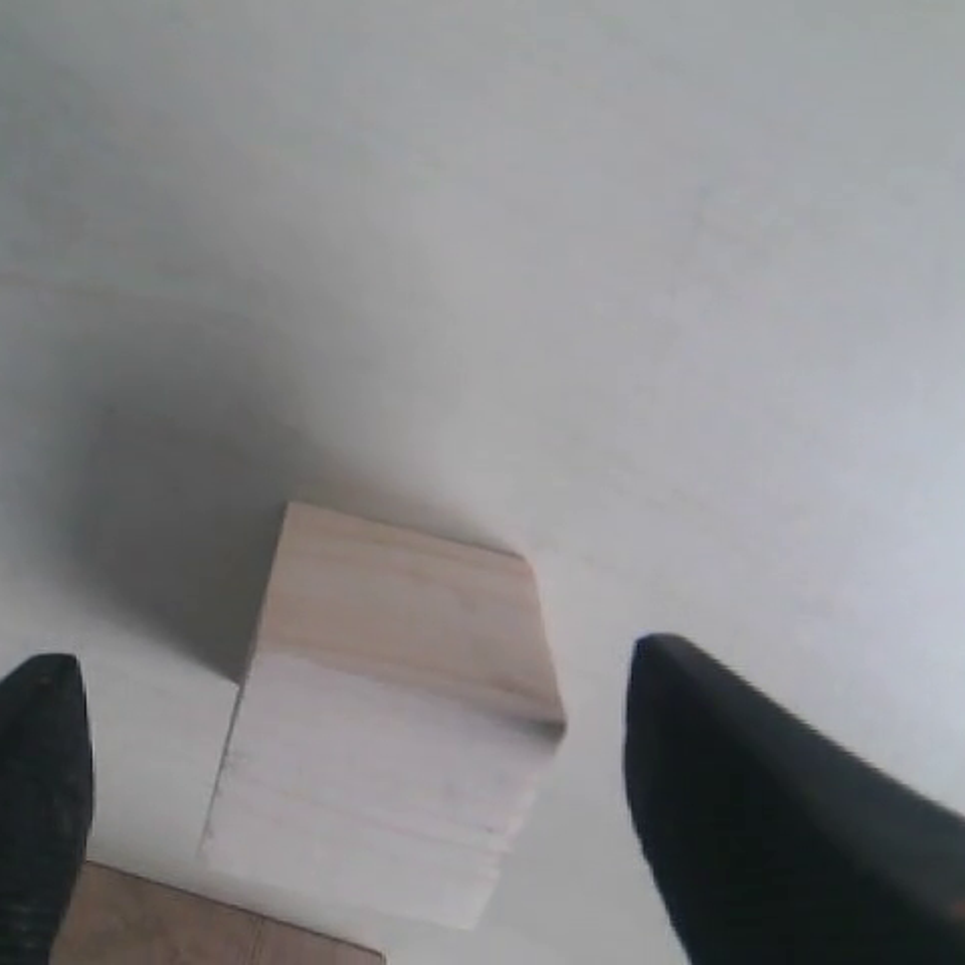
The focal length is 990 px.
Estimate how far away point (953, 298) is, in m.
0.137
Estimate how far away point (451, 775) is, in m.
0.127
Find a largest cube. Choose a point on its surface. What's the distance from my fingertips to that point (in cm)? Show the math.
Where the fingertips would meet: at (353, 722), depth ≈ 12.0 cm
Largest cube: at (399, 722), depth ≈ 12.4 cm
Ahead = object depth - fingertip depth = 12.4 - 12.0 = 0.4 cm
Right of the fingertips ≈ 0.6 cm
Down from the fingertips ≈ 0.1 cm
Total distance = sqrt(ahead^2 + right^2 + down^2) = sqrt(0.4^2 + 0.6^2 + 0.1^2) = 0.7 cm
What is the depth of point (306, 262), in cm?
14.0
